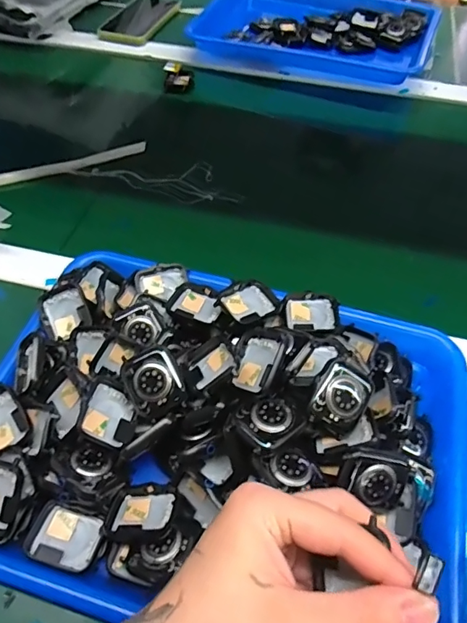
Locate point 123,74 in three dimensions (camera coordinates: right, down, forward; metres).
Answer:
(-0.207, -0.446, 0.901)

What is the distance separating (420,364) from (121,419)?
0.765 ft

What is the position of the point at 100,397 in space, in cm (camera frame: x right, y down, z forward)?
(-9.0, 5.8, 32.2)

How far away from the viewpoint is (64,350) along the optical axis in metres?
0.35

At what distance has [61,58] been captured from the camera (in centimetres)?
73.6

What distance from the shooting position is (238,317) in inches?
14.19

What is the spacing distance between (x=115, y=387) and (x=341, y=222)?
927 millimetres

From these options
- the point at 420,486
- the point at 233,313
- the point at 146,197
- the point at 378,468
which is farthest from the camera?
the point at 146,197

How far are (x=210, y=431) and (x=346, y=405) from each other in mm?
90

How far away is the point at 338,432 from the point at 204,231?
385 millimetres

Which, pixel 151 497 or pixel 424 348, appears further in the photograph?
pixel 424 348

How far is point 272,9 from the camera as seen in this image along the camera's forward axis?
0.80 meters

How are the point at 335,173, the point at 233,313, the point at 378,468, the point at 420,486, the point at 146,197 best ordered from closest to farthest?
the point at 378,468 < the point at 420,486 < the point at 233,313 < the point at 146,197 < the point at 335,173

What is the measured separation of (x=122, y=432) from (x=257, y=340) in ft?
0.36

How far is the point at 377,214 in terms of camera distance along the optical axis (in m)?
1.10

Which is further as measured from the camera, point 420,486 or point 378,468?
point 420,486

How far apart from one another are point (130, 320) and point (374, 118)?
0.51 meters

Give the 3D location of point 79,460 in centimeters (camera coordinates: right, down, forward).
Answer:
(-9.5, 9.2, 29.6)

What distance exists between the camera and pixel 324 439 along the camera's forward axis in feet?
1.03

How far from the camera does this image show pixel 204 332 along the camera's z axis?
0.36m

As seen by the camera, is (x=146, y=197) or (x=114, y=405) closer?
(x=114, y=405)

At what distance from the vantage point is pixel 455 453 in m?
0.33

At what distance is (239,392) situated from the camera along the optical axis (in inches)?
12.49
